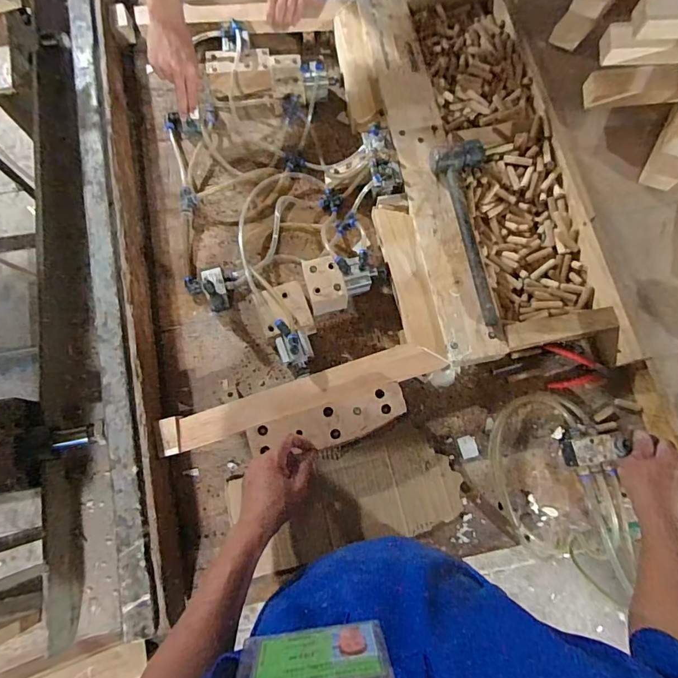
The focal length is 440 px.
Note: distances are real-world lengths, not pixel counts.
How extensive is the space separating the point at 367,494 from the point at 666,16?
79.6cm

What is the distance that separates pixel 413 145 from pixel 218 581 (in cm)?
76.4

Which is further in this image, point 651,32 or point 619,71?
point 619,71

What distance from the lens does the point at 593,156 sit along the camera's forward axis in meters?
0.751

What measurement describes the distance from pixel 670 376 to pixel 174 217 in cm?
87.4

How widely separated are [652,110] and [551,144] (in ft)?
0.554

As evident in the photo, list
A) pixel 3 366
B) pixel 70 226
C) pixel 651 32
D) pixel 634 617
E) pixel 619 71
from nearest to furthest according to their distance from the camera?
1. pixel 634 617
2. pixel 651 32
3. pixel 619 71
4. pixel 70 226
5. pixel 3 366

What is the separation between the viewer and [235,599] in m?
0.515

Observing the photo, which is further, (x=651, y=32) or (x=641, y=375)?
(x=641, y=375)

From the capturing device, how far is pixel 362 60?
865 mm

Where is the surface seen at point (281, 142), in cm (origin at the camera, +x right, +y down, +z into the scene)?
(-11.6, -39.4, 87.5)

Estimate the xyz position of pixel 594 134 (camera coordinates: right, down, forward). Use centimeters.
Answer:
(44.8, -35.9, 76.7)

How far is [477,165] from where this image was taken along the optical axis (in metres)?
0.808

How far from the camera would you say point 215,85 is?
2.904 ft

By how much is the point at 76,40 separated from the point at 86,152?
243mm

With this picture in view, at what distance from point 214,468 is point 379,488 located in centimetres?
28.1

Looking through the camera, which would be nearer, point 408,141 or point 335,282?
point 335,282

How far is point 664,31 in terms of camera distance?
1.942ft

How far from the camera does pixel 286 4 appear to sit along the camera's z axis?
2.865ft

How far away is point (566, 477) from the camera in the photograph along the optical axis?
2.335ft

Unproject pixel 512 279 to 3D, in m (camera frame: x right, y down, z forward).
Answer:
(0.317, -0.108, 0.800)

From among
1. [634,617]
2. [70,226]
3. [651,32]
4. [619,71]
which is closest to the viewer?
[634,617]

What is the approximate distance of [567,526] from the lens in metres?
0.718
